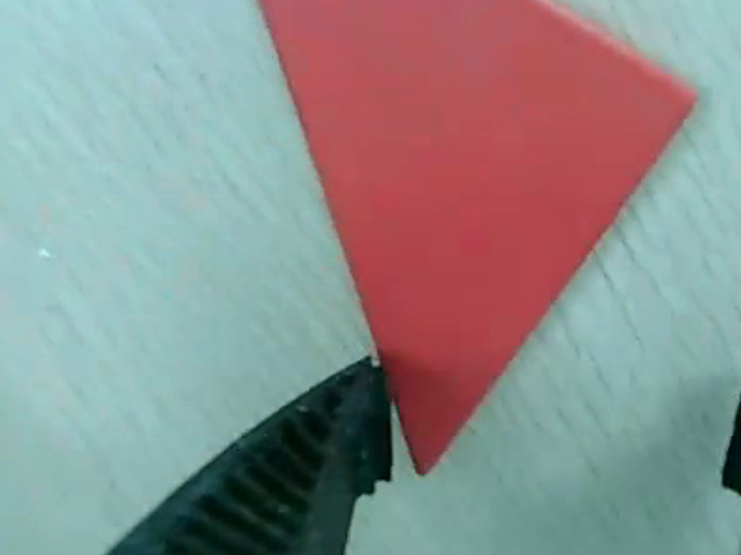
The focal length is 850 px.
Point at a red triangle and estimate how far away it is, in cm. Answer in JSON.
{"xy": [442, 191], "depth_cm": 11.7}
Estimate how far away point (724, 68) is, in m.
0.115
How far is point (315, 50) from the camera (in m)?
0.111
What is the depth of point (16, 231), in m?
0.126
